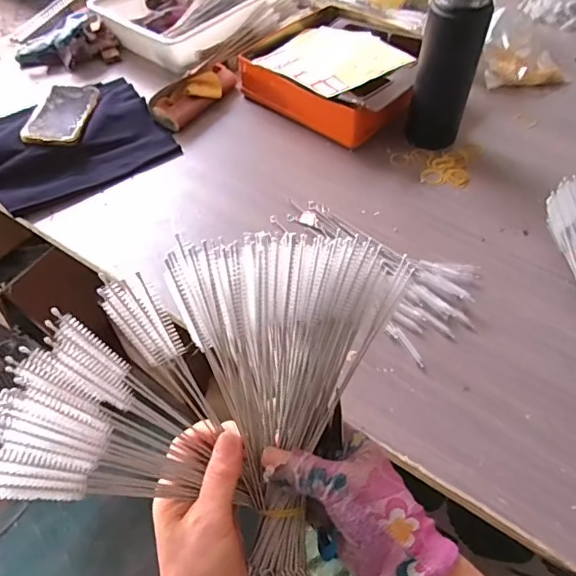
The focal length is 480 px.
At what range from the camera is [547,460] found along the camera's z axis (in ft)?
1.504

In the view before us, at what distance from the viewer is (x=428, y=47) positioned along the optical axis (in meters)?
0.682

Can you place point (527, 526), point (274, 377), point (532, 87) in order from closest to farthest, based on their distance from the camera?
point (274, 377)
point (527, 526)
point (532, 87)

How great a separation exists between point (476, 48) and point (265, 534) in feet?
2.162

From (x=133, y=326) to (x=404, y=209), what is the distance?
1.595 feet

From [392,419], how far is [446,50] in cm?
50.2

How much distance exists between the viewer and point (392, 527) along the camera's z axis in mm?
284

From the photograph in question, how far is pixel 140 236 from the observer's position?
0.660m

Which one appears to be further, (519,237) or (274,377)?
(519,237)

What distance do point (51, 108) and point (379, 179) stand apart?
0.508m

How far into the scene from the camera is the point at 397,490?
303mm

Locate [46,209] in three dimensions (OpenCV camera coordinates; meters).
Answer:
(-0.329, -0.105, 0.677)

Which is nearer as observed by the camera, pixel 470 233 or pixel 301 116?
pixel 470 233

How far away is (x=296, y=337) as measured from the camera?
0.348m

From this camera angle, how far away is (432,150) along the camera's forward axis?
2.476 feet

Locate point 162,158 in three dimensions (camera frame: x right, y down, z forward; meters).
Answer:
(-0.189, -0.192, 0.753)

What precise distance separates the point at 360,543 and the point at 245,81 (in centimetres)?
74.1

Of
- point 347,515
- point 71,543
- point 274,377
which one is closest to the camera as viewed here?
point 347,515

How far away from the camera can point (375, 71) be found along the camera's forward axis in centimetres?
76.7

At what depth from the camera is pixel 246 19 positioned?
900 mm

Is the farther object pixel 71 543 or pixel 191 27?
pixel 71 543

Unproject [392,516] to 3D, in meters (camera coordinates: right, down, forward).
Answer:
(0.064, 0.141, 0.287)

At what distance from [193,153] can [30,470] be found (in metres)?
0.588
